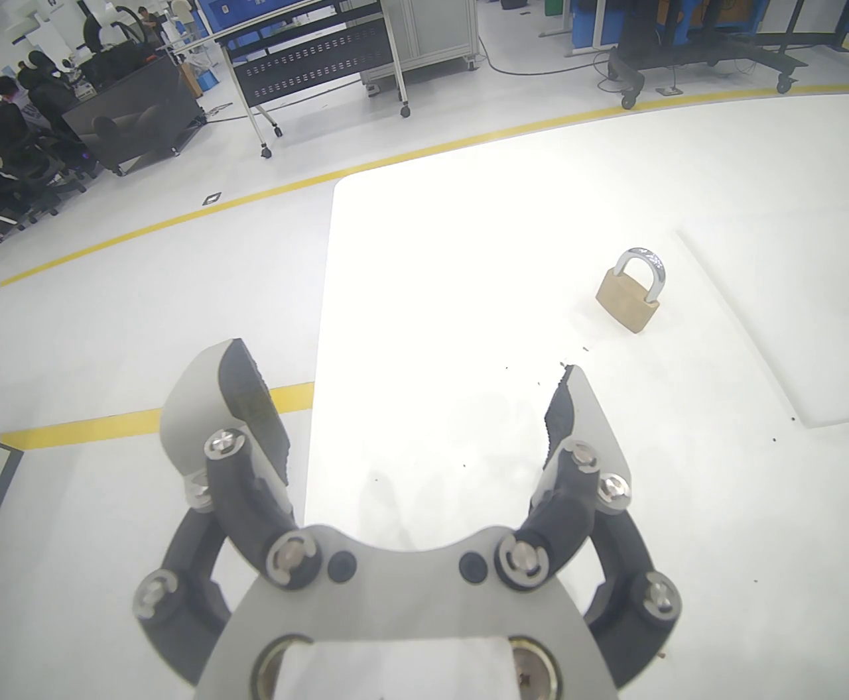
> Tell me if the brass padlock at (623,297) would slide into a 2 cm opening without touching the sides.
no
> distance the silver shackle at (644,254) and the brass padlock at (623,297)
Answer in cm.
4.0 cm
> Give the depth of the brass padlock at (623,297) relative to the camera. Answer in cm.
23.9 cm
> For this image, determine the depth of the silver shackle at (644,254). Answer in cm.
20.8 cm
